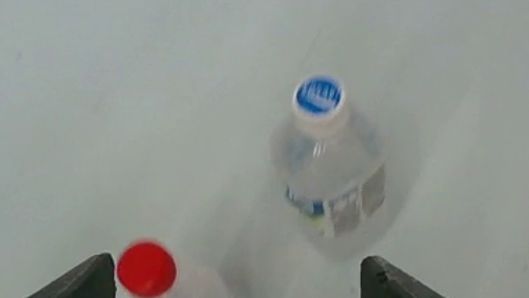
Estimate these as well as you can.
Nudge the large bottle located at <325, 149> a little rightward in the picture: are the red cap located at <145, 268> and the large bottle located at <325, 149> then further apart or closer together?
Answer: further apart
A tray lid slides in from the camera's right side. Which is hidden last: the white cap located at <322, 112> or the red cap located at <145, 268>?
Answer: the red cap
